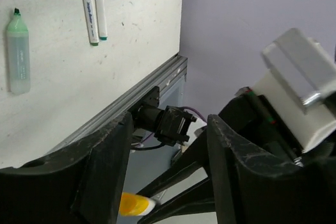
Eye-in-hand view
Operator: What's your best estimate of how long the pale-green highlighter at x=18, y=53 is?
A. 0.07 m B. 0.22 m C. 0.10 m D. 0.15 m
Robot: C.
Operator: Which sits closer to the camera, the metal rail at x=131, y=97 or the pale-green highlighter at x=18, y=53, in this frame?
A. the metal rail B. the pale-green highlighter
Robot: B.
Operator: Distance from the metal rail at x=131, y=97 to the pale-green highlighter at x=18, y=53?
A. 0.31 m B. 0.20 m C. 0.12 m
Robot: A.
